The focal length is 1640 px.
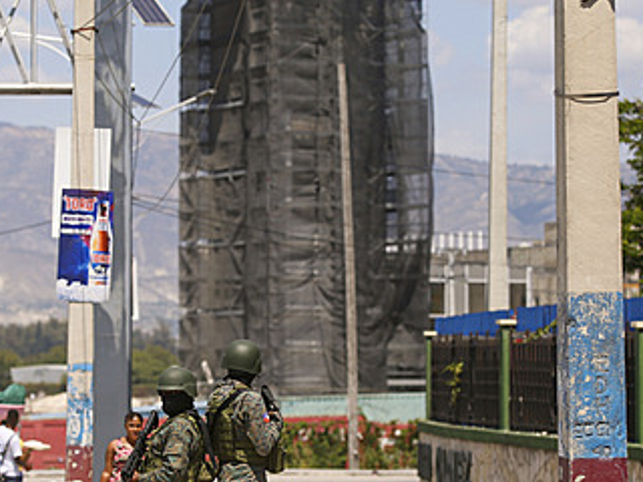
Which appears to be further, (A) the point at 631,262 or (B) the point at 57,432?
(B) the point at 57,432

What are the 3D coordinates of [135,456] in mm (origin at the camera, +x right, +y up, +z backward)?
(-1452, -1691, -12746)

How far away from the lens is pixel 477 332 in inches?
859

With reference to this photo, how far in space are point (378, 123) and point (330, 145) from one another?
3.18 meters

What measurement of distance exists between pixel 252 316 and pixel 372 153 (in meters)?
9.49

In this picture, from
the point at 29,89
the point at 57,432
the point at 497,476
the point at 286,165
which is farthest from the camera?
the point at 286,165

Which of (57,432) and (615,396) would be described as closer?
(615,396)

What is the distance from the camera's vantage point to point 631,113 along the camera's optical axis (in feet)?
132

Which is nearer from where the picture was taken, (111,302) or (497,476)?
(497,476)

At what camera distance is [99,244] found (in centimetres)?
2195

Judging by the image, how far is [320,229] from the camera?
75.4m

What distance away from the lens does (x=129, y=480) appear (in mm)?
12663

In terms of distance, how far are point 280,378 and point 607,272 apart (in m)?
64.8

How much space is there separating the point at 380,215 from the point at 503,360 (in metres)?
57.7

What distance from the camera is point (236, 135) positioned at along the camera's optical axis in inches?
3099

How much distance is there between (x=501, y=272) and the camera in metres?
27.6

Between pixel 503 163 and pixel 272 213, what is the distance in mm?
47450

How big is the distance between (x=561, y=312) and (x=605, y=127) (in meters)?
1.10

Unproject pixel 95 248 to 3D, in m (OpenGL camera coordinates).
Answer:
(-3.04, -0.09, -21.93)

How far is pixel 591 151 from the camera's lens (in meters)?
9.61

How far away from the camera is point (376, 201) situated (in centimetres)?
7778

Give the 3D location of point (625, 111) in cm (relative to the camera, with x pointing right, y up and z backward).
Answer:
(734, 313, -4029)

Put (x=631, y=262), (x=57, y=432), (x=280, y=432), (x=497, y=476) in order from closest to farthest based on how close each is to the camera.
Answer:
(x=280, y=432), (x=497, y=476), (x=631, y=262), (x=57, y=432)
